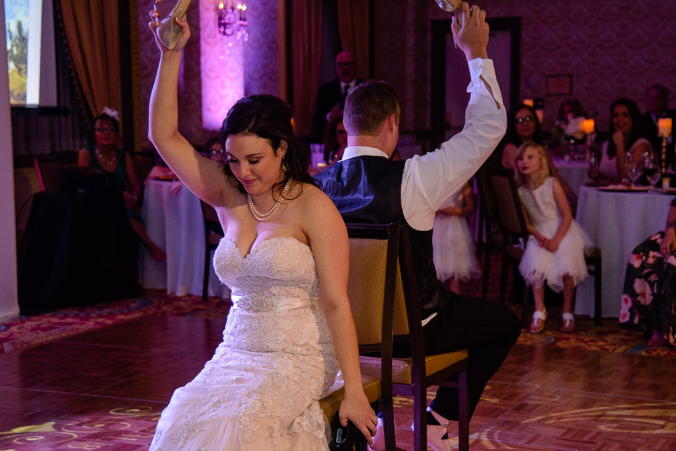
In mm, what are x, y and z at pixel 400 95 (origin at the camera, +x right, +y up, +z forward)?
(841, 1753, 11427)

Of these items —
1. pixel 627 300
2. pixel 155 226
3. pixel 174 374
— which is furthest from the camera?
pixel 155 226

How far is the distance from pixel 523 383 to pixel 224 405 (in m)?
2.34

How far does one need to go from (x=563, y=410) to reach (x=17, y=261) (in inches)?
157

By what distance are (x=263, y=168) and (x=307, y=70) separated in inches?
288

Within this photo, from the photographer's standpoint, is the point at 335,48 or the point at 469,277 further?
the point at 335,48

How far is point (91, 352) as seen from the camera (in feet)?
15.5

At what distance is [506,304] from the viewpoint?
587 cm

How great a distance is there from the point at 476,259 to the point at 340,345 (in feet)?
11.1

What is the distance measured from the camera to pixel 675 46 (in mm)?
10442

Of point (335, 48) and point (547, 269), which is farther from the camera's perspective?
point (335, 48)

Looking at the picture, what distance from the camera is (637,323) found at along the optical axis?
4998 millimetres

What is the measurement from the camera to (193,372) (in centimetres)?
427

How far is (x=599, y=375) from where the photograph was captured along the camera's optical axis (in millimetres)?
4167

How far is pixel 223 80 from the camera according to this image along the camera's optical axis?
8514 millimetres

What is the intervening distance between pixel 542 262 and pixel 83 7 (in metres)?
4.95

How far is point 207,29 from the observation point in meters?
8.24

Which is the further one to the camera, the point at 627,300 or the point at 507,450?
the point at 627,300

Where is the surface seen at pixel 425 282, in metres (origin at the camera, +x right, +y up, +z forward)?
(0.29, -0.19, 2.77)

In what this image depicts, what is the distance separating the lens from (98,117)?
22.1ft

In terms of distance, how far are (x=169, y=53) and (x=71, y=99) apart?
5938 mm

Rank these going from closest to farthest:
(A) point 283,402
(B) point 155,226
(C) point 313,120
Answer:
1. (A) point 283,402
2. (B) point 155,226
3. (C) point 313,120

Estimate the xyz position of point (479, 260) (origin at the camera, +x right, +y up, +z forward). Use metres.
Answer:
(1.32, -0.32, 7.87)
